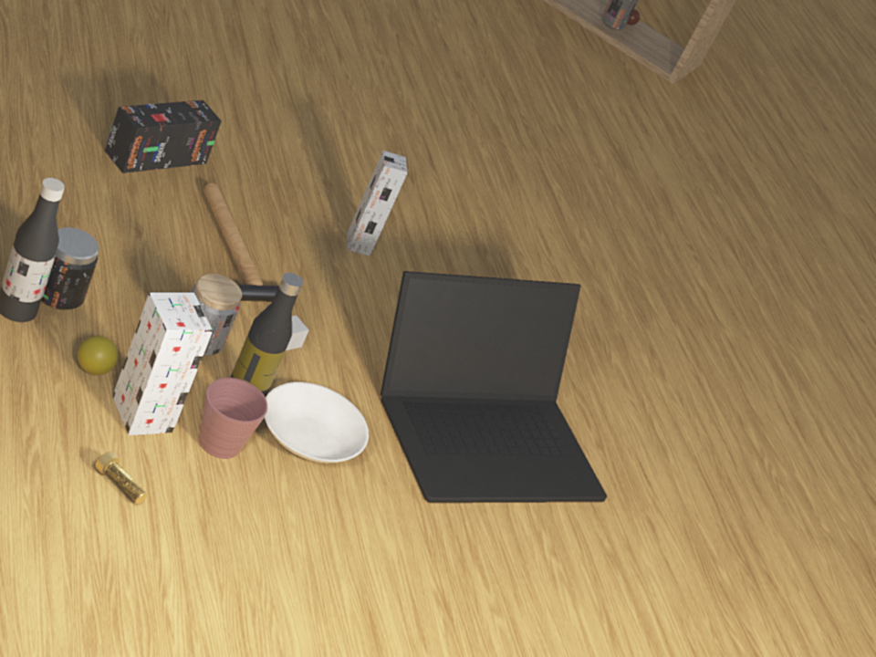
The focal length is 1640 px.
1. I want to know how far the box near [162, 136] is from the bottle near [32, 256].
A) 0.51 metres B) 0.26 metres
A) 0.51 metres
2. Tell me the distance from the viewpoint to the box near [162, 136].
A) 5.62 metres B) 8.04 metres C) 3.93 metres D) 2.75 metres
D) 2.75 metres
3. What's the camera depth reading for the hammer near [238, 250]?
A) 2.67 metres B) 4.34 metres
A) 2.67 metres
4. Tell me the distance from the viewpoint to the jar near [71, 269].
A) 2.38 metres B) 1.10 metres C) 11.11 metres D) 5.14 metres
A) 2.38 metres
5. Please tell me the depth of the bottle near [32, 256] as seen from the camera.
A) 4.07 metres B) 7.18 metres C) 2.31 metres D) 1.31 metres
C) 2.31 metres
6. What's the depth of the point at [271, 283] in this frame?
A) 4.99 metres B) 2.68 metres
B) 2.68 metres
